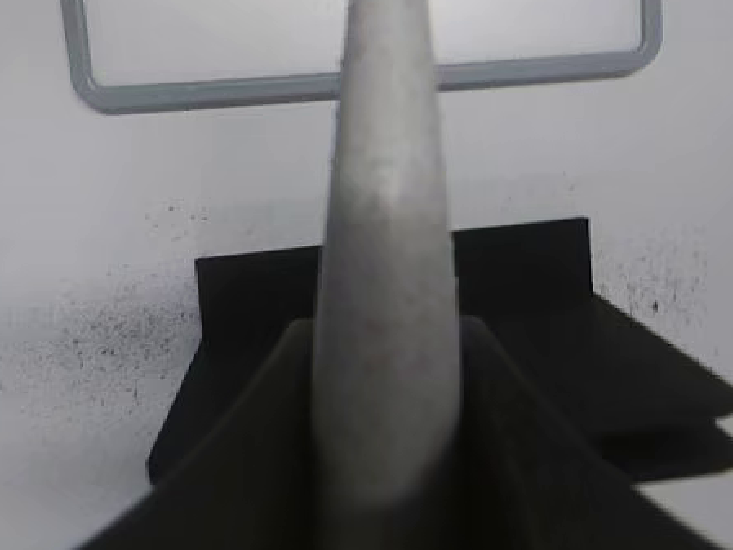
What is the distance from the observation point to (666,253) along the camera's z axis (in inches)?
12.49

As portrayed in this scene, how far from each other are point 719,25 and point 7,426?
12.32 inches

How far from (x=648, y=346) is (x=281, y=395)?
181mm

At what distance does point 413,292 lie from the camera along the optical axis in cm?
9.4

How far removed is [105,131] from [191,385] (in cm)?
10.5

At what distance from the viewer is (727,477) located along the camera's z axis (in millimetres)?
336

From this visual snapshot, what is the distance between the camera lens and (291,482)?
8.2 cm

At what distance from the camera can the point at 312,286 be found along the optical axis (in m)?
0.31

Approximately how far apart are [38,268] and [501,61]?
19.0 centimetres

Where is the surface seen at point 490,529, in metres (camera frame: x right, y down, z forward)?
(0.012, 0.025, 0.080)

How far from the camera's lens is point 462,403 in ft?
0.31

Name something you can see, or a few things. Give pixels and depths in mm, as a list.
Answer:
- grey knife handle (386, 250): 94 mm

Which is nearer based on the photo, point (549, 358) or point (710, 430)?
point (710, 430)

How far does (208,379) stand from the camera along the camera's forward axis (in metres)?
0.26

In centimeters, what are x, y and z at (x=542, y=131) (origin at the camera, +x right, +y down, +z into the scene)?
(6.8, -5.6, 30.6)

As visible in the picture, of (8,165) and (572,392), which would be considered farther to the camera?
(8,165)

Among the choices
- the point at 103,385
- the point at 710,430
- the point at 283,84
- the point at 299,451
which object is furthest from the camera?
the point at 103,385

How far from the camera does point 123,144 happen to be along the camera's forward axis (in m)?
0.30
